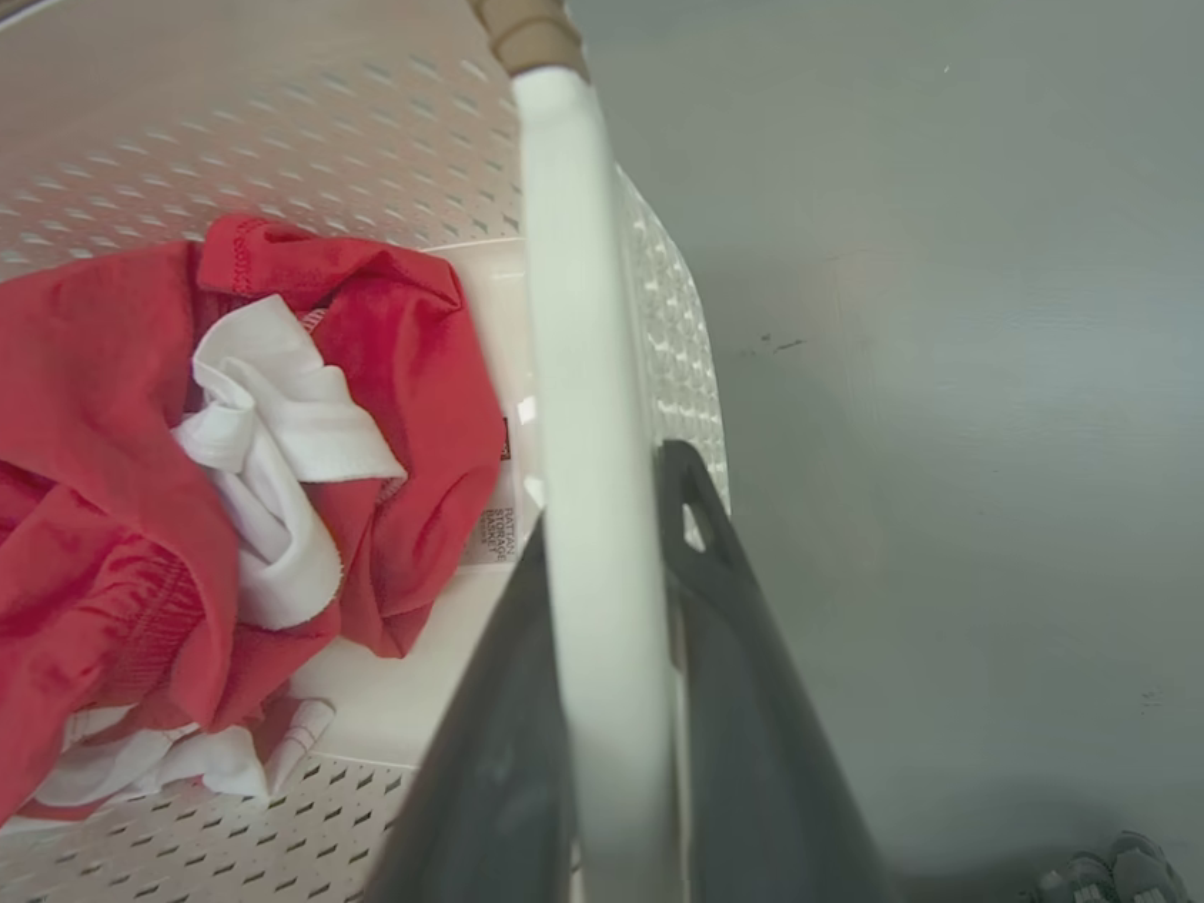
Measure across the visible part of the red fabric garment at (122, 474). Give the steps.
True span ~ 13.0 cm
Edge pixels: (32, 276), (235, 722)
Span in pixels = sqrt((235 - 32)**2 + (722 - 276)**2) = 490 px
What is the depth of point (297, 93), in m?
0.163
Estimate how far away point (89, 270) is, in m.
0.189
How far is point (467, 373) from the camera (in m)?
0.223
